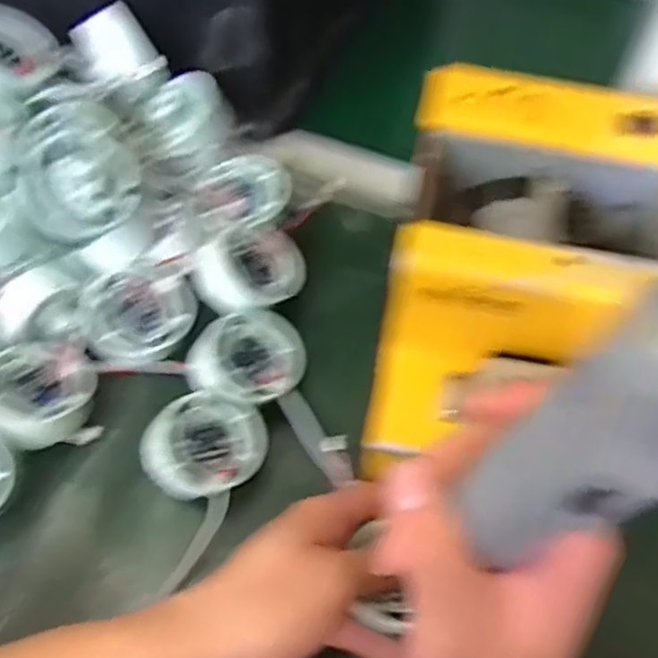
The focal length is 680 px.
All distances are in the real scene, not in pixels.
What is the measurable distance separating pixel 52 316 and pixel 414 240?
230 millimetres

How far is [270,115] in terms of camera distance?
0.523 m

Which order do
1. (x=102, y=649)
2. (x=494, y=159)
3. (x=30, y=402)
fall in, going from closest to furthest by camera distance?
(x=102, y=649), (x=494, y=159), (x=30, y=402)

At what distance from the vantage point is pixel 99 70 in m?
0.483

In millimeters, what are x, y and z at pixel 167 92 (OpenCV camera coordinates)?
(-102, -150, 460)

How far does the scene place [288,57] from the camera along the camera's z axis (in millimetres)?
509

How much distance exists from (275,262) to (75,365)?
137mm

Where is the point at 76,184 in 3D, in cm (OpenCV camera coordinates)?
(-13.8, -7.7, 39.2)

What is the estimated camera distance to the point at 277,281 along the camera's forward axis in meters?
0.436

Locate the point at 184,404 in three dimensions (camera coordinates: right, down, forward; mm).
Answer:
(-76, 41, 363)

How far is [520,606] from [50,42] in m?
0.448

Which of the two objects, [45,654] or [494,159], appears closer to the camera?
[45,654]

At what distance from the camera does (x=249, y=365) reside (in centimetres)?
39.3

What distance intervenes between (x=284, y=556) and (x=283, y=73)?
1.191 ft

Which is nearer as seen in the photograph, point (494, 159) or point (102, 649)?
point (102, 649)

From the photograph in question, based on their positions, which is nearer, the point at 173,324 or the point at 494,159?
the point at 494,159

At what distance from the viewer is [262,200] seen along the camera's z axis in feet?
1.482

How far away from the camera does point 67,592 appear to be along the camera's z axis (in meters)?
0.349

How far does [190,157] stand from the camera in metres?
0.465

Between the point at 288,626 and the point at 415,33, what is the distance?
68.6cm

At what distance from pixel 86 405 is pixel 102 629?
147 millimetres

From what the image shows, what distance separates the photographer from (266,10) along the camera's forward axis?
1.501ft

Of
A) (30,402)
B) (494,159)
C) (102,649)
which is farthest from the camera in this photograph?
(30,402)
